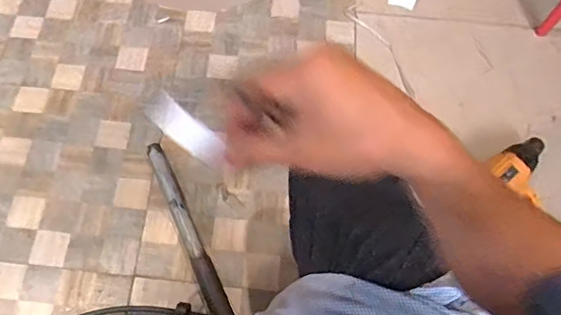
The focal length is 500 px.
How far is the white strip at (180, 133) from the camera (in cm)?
30.8
